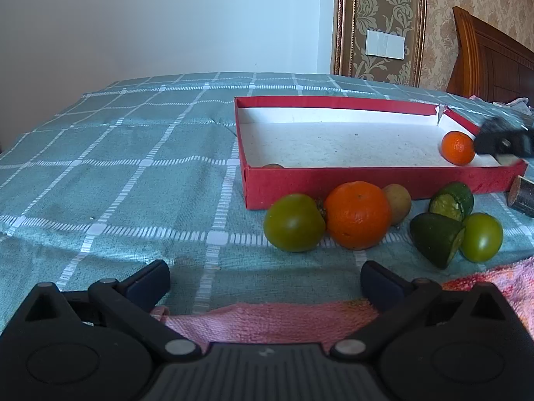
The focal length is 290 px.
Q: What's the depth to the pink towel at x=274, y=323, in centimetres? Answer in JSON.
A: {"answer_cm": 11.6}
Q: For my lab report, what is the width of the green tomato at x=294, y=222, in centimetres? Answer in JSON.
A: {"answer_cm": 3.4}
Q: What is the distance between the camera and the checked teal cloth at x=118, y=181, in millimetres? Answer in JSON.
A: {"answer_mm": 237}
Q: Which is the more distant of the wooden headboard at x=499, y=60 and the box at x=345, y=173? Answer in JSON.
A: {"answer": "wooden headboard"}
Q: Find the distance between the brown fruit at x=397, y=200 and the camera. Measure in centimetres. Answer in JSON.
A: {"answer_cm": 18.5}
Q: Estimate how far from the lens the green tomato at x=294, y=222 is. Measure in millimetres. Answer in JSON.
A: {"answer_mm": 158}
